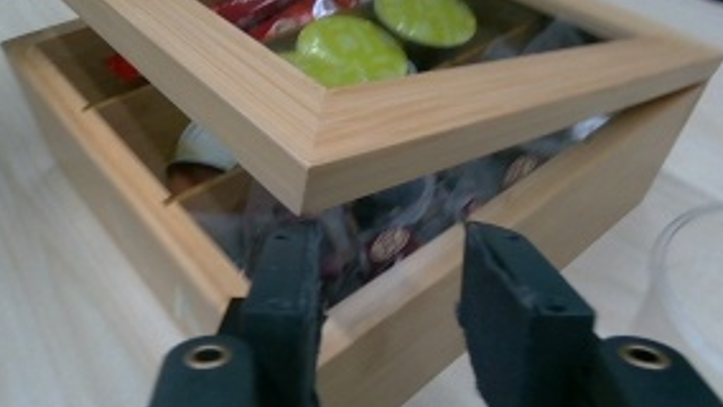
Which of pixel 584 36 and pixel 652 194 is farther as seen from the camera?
pixel 652 194

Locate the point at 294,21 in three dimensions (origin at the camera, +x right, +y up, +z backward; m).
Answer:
(-0.034, 0.090, -0.277)

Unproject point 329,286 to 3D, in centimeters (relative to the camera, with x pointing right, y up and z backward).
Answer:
(-1.1, -2.9, -19.4)

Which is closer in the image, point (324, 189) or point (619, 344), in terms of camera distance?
point (619, 344)

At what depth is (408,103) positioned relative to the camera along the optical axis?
0.15 m

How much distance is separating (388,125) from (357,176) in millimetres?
18

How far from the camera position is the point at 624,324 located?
0.24 metres

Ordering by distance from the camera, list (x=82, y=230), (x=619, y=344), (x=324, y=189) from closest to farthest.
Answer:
1. (x=619, y=344)
2. (x=324, y=189)
3. (x=82, y=230)

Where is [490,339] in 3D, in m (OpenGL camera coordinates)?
(0.020, -0.022, -0.088)

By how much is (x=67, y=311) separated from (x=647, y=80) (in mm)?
254

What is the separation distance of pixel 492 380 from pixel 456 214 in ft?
0.39

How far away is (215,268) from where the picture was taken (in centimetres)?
16.3

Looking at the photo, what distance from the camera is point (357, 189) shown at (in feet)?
0.41

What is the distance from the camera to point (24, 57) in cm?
24.5

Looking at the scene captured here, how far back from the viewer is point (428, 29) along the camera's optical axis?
0.28 m

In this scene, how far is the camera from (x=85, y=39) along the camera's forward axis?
0.882ft

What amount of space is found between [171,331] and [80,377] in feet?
0.13

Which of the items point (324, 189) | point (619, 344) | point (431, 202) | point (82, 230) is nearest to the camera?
point (619, 344)

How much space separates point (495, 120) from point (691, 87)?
0.13 m

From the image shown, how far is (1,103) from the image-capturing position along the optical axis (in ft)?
1.14

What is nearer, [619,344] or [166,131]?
[619,344]

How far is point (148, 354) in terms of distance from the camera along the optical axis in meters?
0.22

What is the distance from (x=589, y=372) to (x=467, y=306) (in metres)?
0.03
